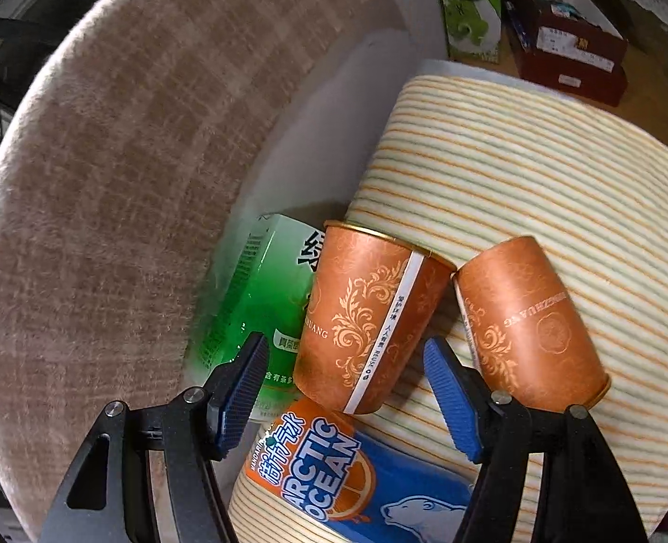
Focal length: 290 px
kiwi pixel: kiwi not visible
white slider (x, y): not in frame
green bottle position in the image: (253, 307)
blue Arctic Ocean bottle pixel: (370, 490)
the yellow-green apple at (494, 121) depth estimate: not in frame
